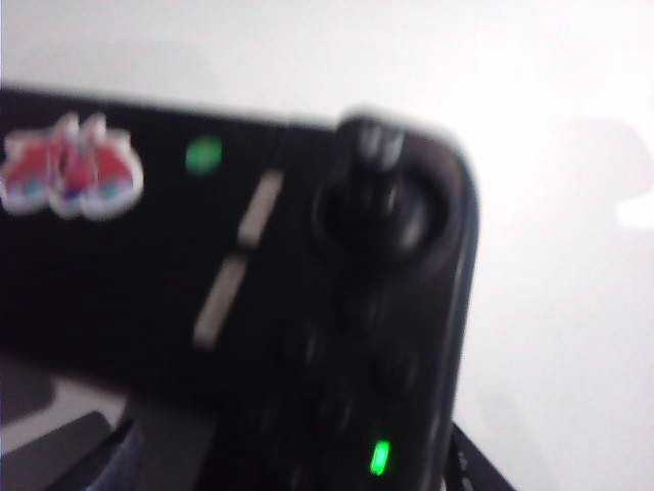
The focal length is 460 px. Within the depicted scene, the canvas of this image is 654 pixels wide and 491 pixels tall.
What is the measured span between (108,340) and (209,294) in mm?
24

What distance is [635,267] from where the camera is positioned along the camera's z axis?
119mm

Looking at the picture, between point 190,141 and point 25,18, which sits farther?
point 25,18

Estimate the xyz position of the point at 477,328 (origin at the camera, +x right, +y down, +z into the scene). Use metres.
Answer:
(0.036, 0.021, 0.117)

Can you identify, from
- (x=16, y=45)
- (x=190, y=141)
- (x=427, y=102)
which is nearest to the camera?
(x=190, y=141)

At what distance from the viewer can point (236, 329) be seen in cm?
9.0

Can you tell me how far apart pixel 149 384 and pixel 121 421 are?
0.034 metres

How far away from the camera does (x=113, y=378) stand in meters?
0.095

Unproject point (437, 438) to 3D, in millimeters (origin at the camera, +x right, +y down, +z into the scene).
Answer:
(17, 31, 76)

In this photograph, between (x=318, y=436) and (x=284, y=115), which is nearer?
(x=318, y=436)

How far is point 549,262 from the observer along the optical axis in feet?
0.402

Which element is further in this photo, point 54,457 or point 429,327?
point 54,457

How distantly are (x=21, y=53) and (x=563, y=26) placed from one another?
22.6 cm

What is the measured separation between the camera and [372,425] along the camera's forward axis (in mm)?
74

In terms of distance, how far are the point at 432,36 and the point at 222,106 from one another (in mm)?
83

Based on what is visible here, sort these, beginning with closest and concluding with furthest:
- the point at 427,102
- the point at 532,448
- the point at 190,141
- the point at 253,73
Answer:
the point at 532,448, the point at 190,141, the point at 427,102, the point at 253,73

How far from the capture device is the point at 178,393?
0.292ft

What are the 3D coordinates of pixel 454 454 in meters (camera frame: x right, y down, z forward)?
(0.022, 0.037, 0.083)

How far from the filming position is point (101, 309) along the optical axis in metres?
0.104

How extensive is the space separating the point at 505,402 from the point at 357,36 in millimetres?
141

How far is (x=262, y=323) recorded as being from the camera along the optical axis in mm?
88

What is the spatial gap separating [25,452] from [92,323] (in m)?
0.045

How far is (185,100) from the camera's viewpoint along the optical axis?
17.6 centimetres
